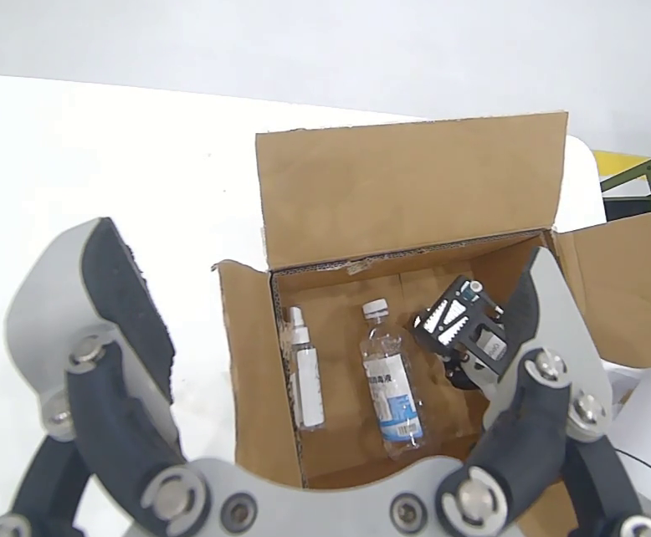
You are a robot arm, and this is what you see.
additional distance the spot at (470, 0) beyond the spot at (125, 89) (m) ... 0.943
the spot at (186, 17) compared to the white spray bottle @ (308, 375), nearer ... white spray bottle @ (308, 375)
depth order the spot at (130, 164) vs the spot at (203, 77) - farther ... spot at (203, 77)
